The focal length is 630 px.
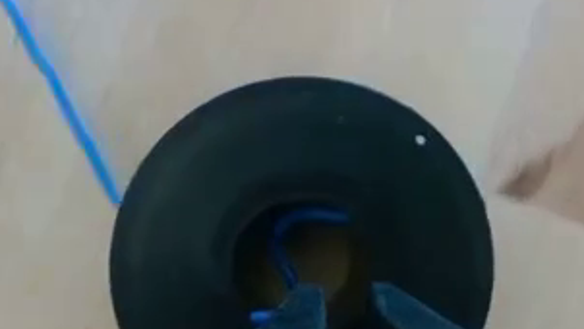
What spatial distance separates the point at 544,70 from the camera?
0.482 feet

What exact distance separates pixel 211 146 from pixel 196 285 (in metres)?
0.026

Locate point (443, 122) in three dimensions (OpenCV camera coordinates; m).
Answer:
(0.035, -0.009, 0.146)

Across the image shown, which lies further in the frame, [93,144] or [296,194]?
[93,144]

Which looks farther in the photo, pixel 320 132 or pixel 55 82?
pixel 55 82

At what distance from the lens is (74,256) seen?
142 millimetres

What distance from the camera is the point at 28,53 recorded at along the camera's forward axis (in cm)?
14.6

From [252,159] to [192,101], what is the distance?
36 millimetres

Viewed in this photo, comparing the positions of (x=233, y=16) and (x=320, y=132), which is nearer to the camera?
(x=320, y=132)

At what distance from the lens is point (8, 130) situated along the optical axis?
145mm

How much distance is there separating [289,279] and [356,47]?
0.058 metres

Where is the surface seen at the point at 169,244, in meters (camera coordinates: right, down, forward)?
(-0.023, 0.015, 0.115)

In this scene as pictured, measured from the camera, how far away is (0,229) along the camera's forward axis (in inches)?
5.62

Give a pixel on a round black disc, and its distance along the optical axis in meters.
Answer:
(300, 258), 0.119 meters

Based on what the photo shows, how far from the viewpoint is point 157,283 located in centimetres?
11.3

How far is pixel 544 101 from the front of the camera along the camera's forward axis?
0.146 meters

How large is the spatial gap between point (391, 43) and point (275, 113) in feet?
0.141

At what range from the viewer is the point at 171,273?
0.372 feet
